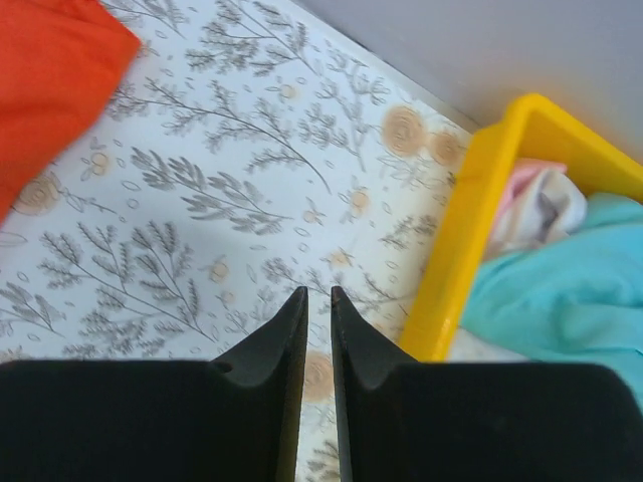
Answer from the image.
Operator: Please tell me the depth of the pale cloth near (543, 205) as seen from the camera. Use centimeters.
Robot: 31.1 cm
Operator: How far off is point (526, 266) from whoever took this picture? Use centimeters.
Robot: 28.0 cm
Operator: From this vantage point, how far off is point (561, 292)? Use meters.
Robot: 0.276 m
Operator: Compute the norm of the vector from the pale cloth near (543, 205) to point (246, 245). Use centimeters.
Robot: 23.3 cm
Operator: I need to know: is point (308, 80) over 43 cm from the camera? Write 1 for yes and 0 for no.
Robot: 0
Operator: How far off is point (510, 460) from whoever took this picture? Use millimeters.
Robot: 29 mm
